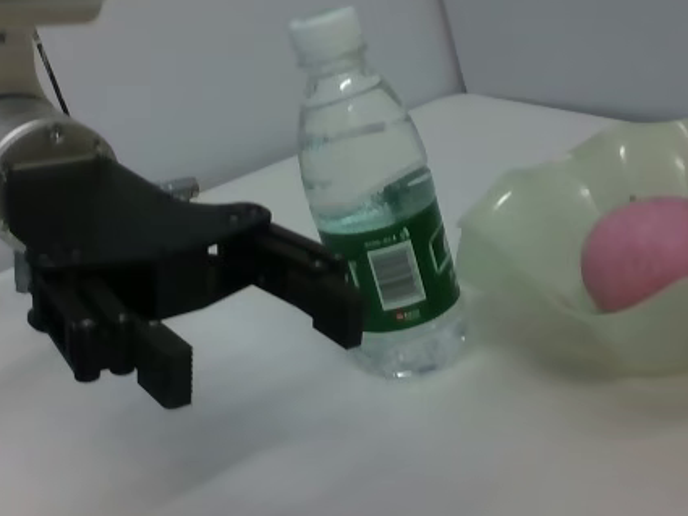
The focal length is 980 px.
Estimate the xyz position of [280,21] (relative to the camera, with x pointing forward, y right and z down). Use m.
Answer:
(0.882, -0.057, -0.215)

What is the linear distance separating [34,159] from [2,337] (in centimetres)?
35.8

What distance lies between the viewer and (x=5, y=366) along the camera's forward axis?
2.084 feet

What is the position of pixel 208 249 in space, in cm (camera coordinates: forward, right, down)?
(31.8, -4.4, -0.3)

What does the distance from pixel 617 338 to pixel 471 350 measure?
0.356 feet

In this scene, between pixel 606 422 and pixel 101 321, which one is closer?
pixel 101 321

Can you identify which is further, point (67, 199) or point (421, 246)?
point (421, 246)

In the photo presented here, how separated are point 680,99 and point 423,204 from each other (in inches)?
12.69

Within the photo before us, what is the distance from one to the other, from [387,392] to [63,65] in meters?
0.489

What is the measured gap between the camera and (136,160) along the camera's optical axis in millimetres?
870

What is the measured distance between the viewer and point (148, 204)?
0.335 metres

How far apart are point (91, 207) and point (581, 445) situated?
213mm

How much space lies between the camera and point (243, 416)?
1.620 ft

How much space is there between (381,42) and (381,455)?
57.4cm

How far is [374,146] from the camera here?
439 mm

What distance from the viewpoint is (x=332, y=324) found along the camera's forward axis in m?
0.316

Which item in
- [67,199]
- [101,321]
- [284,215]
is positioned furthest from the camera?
[284,215]

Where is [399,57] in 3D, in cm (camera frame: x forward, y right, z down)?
(93.5, 5.3, -19.3)

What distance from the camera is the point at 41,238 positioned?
1.030 feet

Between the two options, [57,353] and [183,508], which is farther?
[57,353]

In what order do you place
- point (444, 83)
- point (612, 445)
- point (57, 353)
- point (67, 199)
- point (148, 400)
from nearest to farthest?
1. point (67, 199)
2. point (612, 445)
3. point (148, 400)
4. point (57, 353)
5. point (444, 83)

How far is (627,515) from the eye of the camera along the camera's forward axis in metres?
0.355

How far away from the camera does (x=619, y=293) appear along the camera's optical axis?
441 millimetres
